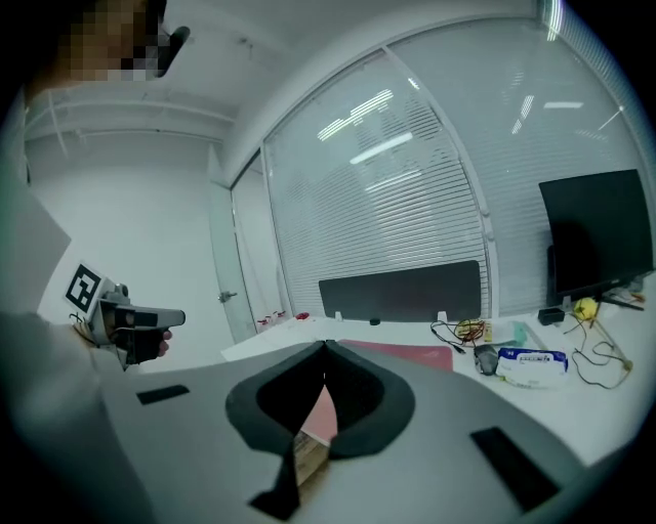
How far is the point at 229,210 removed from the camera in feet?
5.898

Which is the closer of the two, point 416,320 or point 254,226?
point 416,320

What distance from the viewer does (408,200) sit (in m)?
0.602

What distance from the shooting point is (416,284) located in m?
0.593

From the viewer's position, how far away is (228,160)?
1657 mm

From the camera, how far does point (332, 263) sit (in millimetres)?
892

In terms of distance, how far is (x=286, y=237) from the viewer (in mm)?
1115

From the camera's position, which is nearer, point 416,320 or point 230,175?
point 416,320

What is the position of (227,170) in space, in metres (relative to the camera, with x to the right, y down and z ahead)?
(-1.363, -1.265, 1.682)

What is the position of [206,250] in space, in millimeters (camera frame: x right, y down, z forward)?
(-1529, -175, 1654)

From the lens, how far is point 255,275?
6.630ft

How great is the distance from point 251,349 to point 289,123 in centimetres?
157.2

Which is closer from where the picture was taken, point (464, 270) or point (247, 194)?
point (464, 270)

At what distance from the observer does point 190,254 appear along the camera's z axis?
4.961ft

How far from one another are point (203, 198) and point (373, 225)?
220.1 centimetres

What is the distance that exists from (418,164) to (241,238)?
2039mm

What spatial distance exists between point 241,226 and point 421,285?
6.673 feet

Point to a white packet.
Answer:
[530,360]
